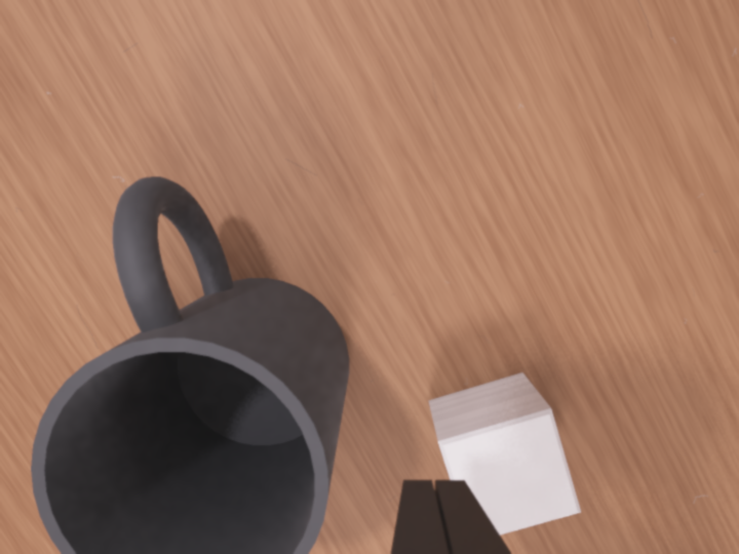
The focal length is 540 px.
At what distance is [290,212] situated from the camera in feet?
0.63

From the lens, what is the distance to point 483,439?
166 millimetres

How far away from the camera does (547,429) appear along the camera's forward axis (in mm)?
166

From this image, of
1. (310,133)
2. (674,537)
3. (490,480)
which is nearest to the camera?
(490,480)

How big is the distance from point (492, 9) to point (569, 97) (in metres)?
0.04

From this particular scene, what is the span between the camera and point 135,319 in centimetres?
12.6

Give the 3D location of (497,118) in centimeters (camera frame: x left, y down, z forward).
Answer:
(-4.4, -5.4, 18.7)

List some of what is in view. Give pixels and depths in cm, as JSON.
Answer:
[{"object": "mug", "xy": [194, 414], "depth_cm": 20.0}, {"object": "block", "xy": [506, 451], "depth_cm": 16.7}]

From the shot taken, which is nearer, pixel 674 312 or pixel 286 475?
pixel 286 475

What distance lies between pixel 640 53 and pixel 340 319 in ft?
0.45

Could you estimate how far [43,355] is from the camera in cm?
20.3

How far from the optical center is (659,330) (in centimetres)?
19.7

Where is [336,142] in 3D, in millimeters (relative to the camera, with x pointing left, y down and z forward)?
(12, -47, 189)

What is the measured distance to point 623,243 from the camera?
0.19 meters

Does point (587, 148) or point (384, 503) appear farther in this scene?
point (384, 503)

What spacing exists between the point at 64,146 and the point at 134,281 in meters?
0.10

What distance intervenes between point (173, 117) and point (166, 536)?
13.3 cm

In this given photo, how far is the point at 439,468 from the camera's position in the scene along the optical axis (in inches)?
8.13
